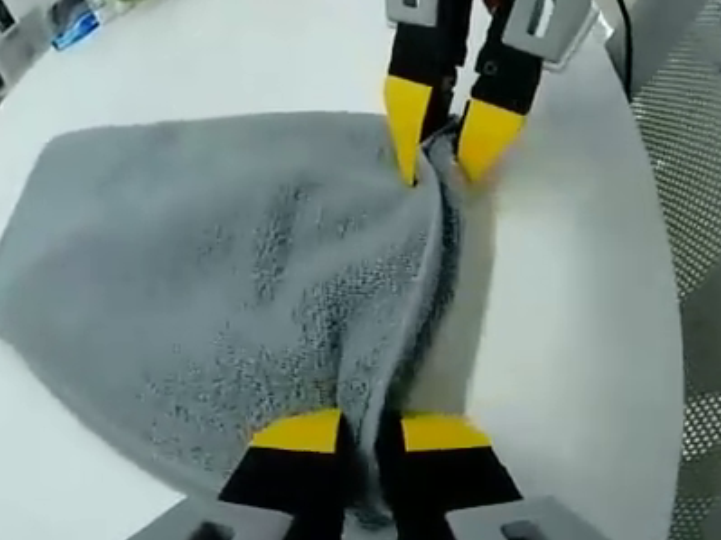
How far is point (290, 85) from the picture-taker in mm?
231

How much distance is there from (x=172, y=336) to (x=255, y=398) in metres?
0.048

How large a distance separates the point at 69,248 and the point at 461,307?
0.223 meters

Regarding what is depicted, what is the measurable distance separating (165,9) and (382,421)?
24.49 inches

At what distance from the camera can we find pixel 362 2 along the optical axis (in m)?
0.280

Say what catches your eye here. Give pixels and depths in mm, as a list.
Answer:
- white table (235, 33): 299 mm
- grey folded towel (208, 277): 158 mm

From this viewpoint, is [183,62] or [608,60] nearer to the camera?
[608,60]

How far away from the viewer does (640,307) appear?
122mm

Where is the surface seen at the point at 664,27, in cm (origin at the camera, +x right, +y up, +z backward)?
(19.8, 15.5, -15.3)

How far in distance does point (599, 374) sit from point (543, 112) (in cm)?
14.0

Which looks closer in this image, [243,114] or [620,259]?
[620,259]

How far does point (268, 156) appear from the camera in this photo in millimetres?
186

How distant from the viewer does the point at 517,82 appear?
0.381 feet

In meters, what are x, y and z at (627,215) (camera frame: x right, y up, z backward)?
(0.120, 0.022, -0.141)

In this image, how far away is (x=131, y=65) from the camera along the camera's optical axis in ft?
1.104

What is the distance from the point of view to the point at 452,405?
125 millimetres

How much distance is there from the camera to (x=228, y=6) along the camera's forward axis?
35.3 cm

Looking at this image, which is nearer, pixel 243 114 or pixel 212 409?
pixel 212 409
